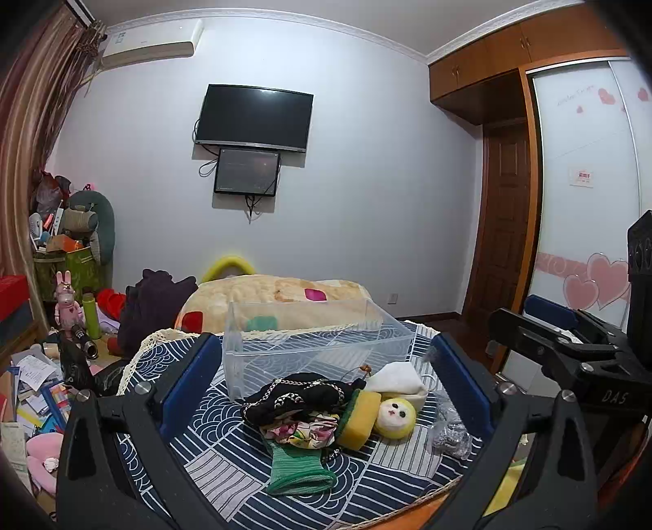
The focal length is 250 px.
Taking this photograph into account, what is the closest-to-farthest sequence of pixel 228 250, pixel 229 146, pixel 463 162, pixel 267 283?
pixel 267 283 < pixel 229 146 < pixel 228 250 < pixel 463 162

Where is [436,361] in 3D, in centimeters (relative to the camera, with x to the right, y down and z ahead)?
(5.1, 4.5, 10.2)

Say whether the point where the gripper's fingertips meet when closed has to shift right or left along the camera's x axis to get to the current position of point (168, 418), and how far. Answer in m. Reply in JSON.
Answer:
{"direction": "left", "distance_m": 0.051}

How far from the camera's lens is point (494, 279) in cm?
190.9

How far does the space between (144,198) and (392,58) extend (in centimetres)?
227.4

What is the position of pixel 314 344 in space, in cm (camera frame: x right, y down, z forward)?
(-2.1, 14.4, 42.9)

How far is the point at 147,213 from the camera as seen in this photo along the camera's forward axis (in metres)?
1.335

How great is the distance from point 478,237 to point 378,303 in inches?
47.85

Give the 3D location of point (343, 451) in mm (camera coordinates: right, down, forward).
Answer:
(18, 194, 205)

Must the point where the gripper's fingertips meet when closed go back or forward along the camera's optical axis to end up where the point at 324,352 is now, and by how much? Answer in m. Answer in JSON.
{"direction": "forward", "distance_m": 0.157}

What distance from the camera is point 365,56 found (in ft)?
5.017

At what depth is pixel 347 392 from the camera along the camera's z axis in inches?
9.49

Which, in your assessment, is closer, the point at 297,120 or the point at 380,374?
the point at 380,374

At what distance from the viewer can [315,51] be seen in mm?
1414

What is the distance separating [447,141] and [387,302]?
1.582 m

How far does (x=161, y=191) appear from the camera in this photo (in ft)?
4.401

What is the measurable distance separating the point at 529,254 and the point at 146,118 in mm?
2543

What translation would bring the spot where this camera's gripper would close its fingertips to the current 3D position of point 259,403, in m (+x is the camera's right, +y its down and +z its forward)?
(-0.061, 0.094, 0.068)

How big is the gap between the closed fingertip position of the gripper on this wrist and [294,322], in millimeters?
325

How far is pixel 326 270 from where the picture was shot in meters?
1.821

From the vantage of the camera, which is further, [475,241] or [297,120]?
[475,241]

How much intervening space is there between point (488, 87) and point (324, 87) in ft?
4.157

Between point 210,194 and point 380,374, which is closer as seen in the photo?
point 380,374

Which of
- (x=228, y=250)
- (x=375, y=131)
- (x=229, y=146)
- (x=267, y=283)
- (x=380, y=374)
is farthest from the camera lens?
(x=375, y=131)

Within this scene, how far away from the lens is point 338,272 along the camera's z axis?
1.855m

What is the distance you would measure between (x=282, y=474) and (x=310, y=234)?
1.616 meters

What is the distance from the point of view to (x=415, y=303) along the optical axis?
7.076 ft
